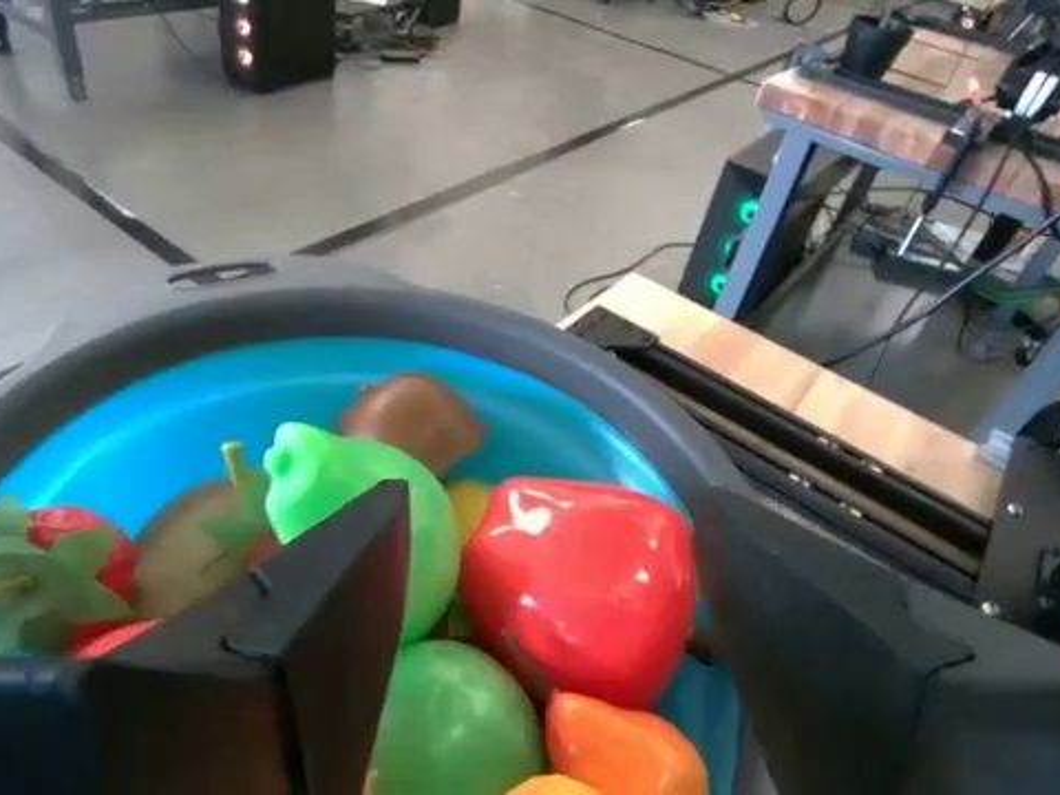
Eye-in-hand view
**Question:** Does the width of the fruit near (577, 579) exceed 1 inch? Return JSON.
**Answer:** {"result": true}

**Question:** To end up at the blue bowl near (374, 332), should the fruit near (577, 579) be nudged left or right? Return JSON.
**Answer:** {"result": "left"}

